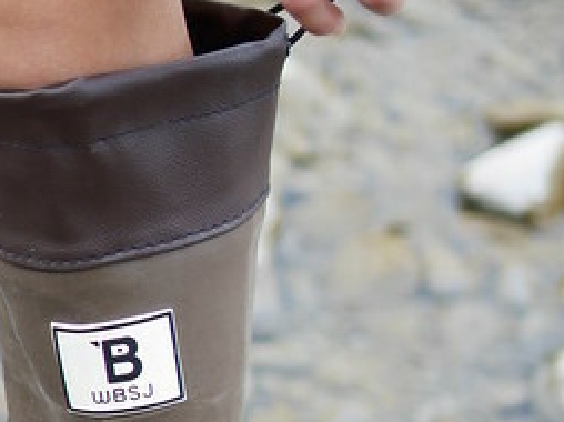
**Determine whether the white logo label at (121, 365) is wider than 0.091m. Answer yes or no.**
No

